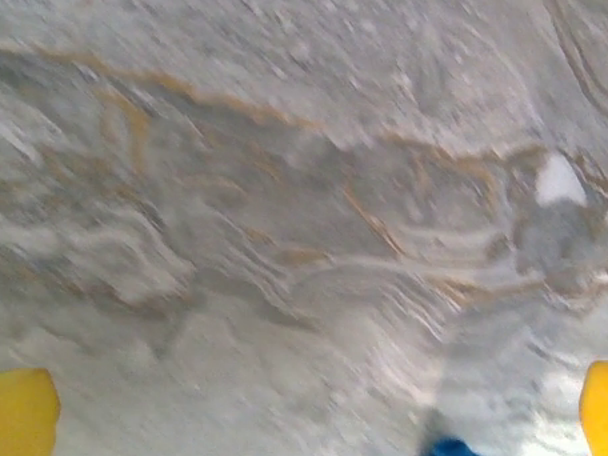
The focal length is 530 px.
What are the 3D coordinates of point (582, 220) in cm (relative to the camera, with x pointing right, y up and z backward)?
(9.4, 0.2, -17.5)

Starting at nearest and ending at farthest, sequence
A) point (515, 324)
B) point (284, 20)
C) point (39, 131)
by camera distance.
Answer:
point (39, 131) → point (284, 20) → point (515, 324)

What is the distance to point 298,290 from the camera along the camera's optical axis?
0.458ft

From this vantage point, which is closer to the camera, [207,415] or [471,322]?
[207,415]

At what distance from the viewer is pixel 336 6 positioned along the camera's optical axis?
145 mm

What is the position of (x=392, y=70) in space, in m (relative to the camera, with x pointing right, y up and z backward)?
(0.026, 0.046, -0.151)

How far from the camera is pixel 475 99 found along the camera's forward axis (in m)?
0.161

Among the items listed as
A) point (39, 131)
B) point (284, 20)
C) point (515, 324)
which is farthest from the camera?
point (515, 324)

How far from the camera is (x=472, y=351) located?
158mm

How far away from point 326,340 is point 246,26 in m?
0.086

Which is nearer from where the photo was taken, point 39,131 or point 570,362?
point 39,131

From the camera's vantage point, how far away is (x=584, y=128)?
176mm

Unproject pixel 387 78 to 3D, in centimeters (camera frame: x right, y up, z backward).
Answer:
(2.4, 4.4, -15.0)

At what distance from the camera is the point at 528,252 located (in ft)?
0.547

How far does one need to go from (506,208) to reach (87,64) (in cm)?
12.7

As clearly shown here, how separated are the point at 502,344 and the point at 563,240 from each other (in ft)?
0.136

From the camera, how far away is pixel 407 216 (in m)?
0.151

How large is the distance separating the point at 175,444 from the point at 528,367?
4.27 inches

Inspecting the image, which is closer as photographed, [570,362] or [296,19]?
[296,19]

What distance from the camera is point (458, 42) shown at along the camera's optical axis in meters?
0.159

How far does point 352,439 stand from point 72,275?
0.276ft

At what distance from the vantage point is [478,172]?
0.526 feet

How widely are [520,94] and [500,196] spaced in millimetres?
35
